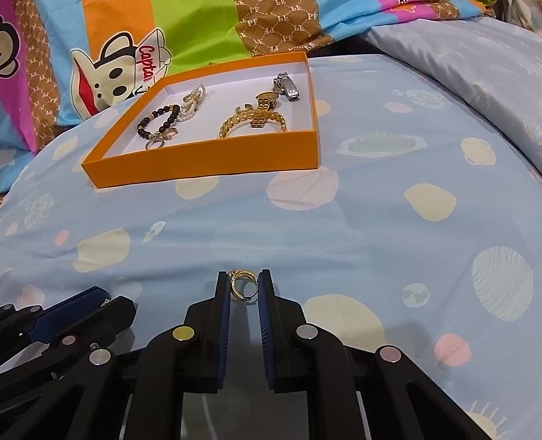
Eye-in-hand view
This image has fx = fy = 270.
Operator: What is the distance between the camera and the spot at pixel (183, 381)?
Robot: 0.064 metres
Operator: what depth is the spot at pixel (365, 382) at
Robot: 0.068 metres
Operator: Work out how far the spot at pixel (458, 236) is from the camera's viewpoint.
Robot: 0.133 metres
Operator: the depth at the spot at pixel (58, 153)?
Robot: 0.319 metres
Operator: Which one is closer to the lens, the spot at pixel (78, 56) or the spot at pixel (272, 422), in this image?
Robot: The spot at pixel (272, 422)
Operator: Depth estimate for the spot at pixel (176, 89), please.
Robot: 0.346 metres
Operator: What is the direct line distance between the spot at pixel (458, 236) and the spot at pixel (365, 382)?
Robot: 0.111 metres
